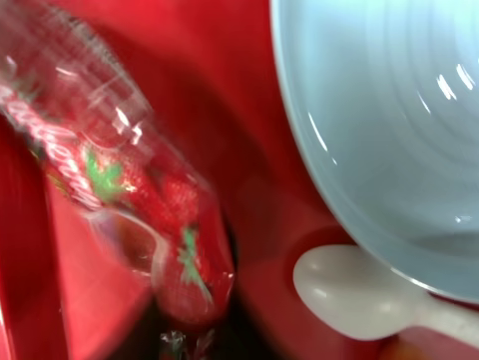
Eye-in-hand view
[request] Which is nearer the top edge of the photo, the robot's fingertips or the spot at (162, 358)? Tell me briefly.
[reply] The robot's fingertips are closer to the top edge than the spot at (162, 358).
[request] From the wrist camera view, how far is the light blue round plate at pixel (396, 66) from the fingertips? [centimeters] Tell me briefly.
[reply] It's 9.5cm.
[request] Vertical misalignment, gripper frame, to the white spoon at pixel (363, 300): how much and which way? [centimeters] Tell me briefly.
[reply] Shift 1.6cm down to line up.
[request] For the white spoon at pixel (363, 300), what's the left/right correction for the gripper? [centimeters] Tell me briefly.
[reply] My estimate is 6.0cm right.
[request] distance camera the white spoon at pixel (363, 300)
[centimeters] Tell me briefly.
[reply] I'd estimate 11.4cm.
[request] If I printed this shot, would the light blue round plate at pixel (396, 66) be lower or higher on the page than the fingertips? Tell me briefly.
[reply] In the shot, the light blue round plate at pixel (396, 66) appears higher than the fingertips.
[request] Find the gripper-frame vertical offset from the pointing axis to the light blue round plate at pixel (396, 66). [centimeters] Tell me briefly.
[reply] It's 6.0cm up in the gripper's frame.
